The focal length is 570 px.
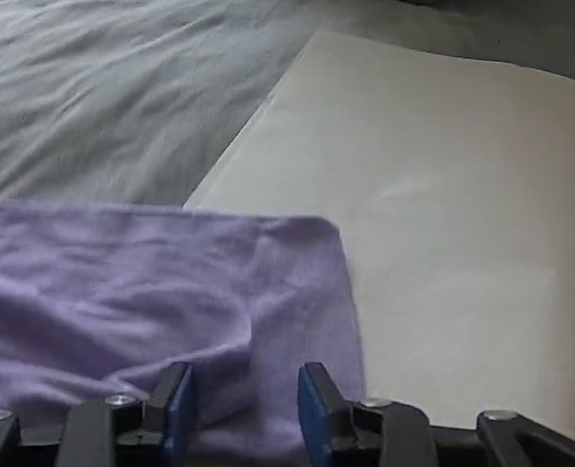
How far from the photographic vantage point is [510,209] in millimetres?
210

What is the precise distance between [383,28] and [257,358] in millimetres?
263

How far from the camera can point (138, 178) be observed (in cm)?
25.3

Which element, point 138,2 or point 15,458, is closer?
point 15,458

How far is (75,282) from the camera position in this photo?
0.20 m

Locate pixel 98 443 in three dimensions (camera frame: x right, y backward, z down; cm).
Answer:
(-2.9, -8.1, 3.3)

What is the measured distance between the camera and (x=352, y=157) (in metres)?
0.25

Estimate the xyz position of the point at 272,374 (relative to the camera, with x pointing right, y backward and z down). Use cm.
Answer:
(-0.4, -16.8, 4.2)

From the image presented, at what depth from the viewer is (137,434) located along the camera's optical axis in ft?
0.32

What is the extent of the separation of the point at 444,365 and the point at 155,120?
0.19m

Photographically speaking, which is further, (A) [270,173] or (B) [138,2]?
(B) [138,2]

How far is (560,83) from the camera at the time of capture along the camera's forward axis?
10.77 inches

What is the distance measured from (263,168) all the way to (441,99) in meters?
0.10

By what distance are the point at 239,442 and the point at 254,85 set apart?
0.21 m

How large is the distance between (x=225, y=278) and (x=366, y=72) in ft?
0.51

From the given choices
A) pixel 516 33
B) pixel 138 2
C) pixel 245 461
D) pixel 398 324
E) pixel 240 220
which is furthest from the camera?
pixel 138 2

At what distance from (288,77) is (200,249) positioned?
13.5 cm

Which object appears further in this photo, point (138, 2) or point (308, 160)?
point (138, 2)

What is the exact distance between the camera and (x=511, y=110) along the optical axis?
25.8cm

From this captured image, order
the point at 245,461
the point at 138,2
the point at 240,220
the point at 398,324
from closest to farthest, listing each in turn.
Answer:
the point at 245,461
the point at 398,324
the point at 240,220
the point at 138,2

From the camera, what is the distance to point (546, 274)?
185 mm

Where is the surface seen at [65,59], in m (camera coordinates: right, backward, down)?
(-0.149, -0.356, -0.119)

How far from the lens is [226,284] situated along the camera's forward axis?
19.4cm
